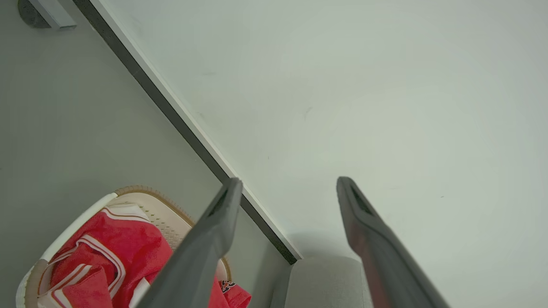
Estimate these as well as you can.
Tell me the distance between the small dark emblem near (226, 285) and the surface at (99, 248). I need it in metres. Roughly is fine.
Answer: Looks like 0.23 m.
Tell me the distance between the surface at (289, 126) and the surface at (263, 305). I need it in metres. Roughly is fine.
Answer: Looks like 0.57 m.
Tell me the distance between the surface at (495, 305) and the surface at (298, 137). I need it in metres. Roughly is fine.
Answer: Looks like 1.04 m.
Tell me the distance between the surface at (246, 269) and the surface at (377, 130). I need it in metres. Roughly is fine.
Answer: Looks like 0.57 m.
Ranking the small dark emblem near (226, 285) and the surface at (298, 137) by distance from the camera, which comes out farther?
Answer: I'd go with the surface at (298, 137).
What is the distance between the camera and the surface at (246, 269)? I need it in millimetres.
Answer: Roughly 725 mm from the viewpoint.
